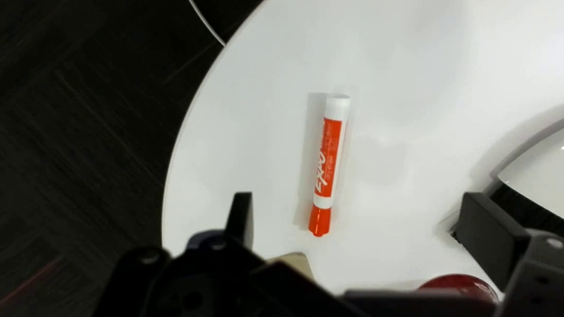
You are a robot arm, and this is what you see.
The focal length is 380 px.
Q1. how far away is the surface at 395,154 from the camera in this shot
A1. It's about 0.315m away.

Q2. Find the real distance, not the image one, between the surface at 106,74 and the surface at 89,38.
A2. Around 0.093m.

Q3. depth from camera for the surface at 468,145
A3. Estimated at 0.312m.

Q4. Need the farther of the surface at 16,48 and the surface at 77,223 from the camera.
A4. The surface at 77,223 is farther.

Q5. Estimate how far from the lens the surface at 89,38 is.
A5. About 0.967m from the camera.

Q6. Estimate the camera's range to the surface at 234,137.
A6. I'd estimate 0.309m.

Q7. how far the surface at 468,145 from the surface at 395,154
A7. I'd say 0.059m.

